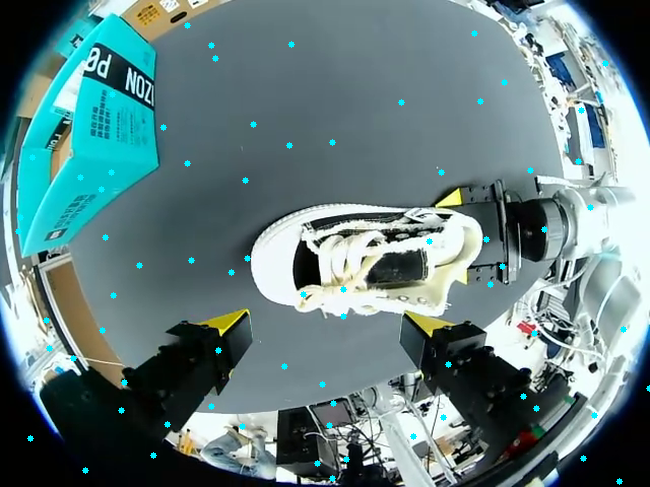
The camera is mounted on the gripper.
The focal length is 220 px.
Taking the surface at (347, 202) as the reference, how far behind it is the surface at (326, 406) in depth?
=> About 58 cm
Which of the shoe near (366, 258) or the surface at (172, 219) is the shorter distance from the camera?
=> The shoe near (366, 258)
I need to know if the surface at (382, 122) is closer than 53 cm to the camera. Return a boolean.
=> True
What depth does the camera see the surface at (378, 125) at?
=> About 22 cm
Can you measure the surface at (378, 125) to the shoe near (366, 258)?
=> About 16 cm
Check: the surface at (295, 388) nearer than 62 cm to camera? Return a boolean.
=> True
